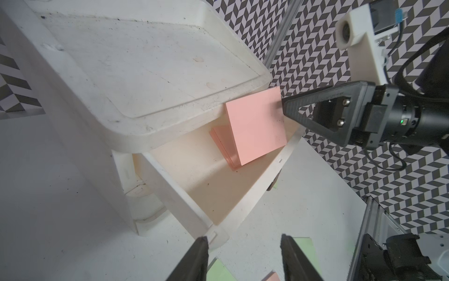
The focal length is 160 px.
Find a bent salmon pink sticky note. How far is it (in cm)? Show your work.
Location: (255, 111)
Endpoints: (239, 98), (265, 153)
Size in the image = sqrt((265 - 239)^2 + (153 - 98)^2) = 61 px
Physical size: about 7.7 cm
Depth = focal length * physical size / size in the image = 160 * 7.7 / 61 = 20.2 cm
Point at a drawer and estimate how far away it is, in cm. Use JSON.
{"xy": [209, 182], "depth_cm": 22.2}
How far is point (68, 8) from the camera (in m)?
0.167
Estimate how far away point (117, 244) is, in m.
0.266
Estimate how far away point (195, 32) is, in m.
0.292
